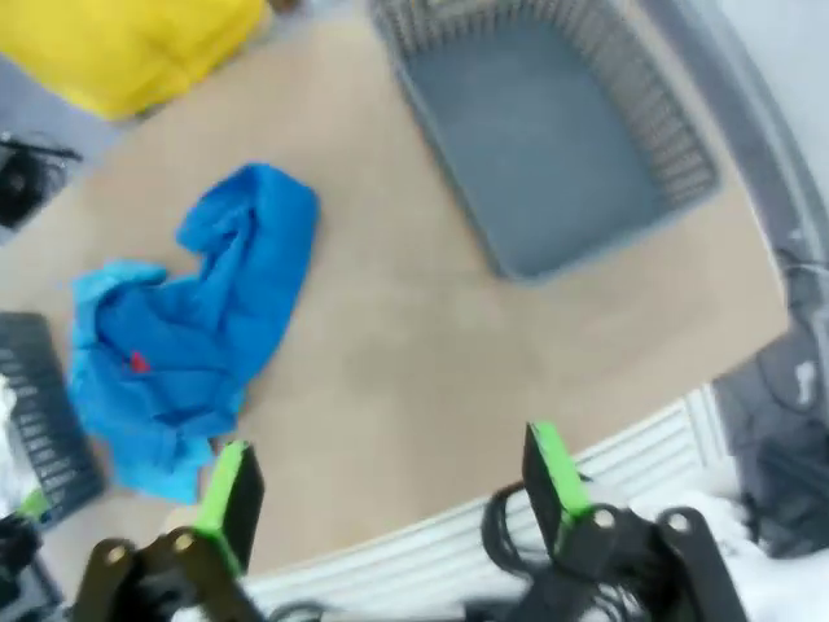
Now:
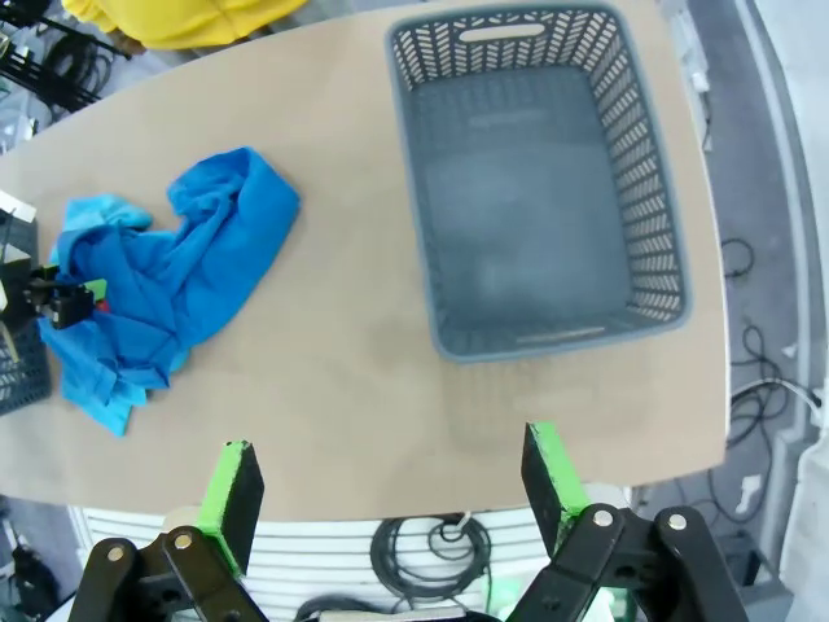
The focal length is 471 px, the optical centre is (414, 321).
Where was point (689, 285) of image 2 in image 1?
[712, 152]
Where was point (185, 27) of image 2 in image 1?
[142, 85]
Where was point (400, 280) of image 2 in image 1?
[441, 245]
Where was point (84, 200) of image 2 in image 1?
[91, 274]
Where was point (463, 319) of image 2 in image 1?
[513, 262]
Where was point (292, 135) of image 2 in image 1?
[288, 143]
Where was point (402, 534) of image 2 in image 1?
[509, 513]
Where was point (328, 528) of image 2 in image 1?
[433, 533]
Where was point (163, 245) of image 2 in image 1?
[188, 288]
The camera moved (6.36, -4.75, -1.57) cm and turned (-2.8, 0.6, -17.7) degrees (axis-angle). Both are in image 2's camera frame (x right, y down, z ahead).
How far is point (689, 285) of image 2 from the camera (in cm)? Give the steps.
In image 1: (712, 152)
Lens distortion: too large to triangulate
Depth ≈ 34.6 cm
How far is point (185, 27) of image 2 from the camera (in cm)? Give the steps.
In image 1: (142, 85)
Lens distortion: too large to triangulate
Depth ≈ 55.8 cm
